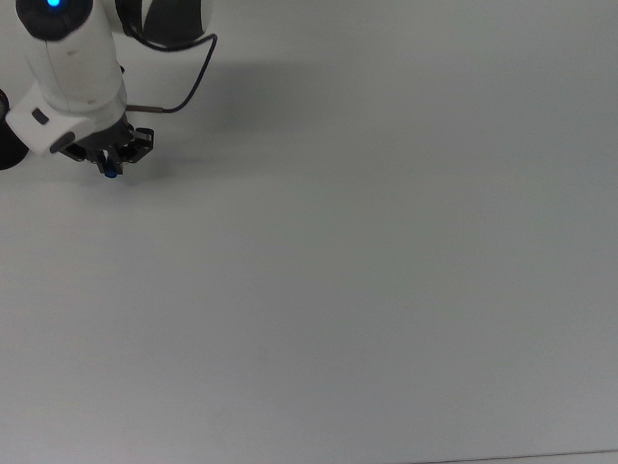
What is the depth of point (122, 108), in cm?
71.2
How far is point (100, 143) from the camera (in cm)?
74.5
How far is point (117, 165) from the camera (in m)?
0.864
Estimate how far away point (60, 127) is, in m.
0.671
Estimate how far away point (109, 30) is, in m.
0.604
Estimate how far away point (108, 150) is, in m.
0.799
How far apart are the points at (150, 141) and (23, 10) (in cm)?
27.6
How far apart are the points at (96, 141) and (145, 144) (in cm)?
8.0
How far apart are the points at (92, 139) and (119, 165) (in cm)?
13.8
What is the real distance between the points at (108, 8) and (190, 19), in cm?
8.2
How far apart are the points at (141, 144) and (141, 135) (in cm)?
1.4
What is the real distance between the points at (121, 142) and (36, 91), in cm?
14.0
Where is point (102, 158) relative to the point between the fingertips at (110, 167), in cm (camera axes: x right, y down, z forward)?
-0.6, -1.0, -2.1
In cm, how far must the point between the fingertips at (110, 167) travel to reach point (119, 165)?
2.9
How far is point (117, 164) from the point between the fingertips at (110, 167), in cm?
4.3
